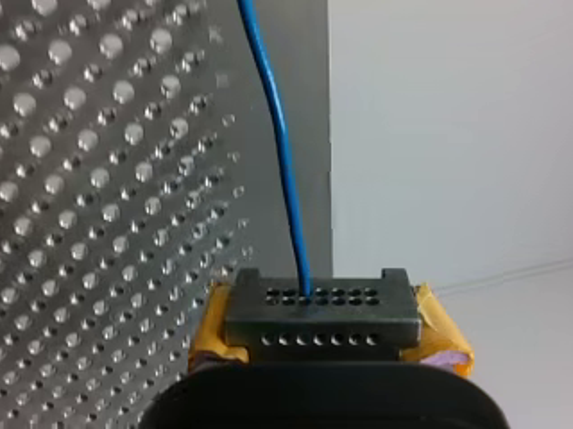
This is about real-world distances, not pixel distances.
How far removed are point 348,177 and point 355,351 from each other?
99.4 cm

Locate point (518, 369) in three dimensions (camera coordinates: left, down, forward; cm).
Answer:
(-48.2, 32.2, 109.5)

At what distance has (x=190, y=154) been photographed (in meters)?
0.262

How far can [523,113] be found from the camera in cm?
109.8

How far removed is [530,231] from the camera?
4.208 feet

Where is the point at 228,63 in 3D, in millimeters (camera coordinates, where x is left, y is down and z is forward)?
(26, -67, 242)

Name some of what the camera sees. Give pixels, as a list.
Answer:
- cable (282,152)

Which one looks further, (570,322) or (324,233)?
(570,322)

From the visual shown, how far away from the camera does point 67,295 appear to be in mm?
293

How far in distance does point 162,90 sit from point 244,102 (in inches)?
1.46

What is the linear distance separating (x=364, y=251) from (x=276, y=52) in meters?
0.998

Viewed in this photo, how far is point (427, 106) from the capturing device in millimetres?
1041

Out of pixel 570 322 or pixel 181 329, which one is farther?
pixel 570 322

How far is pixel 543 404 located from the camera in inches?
40.10

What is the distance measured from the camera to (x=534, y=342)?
1.152 meters

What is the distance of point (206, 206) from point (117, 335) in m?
0.100

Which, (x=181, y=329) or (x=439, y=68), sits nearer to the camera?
(x=181, y=329)

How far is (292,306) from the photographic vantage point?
11.6 cm
